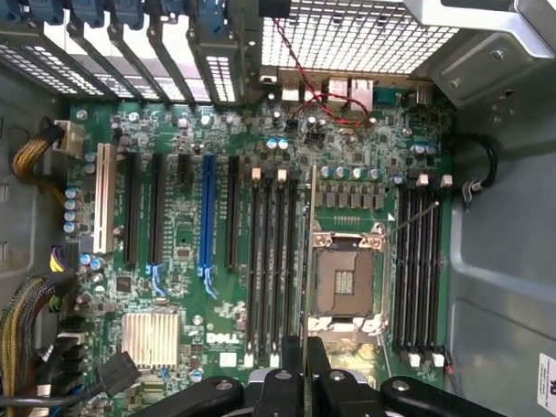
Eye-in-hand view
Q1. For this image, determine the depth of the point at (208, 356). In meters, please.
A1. 0.297m

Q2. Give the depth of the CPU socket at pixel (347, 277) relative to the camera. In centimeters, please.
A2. 30.4cm

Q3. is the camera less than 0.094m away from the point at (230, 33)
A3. no

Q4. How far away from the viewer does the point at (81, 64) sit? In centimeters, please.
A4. 22.5cm

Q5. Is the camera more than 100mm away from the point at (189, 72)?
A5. yes

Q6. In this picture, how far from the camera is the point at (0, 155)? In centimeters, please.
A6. 22.4cm

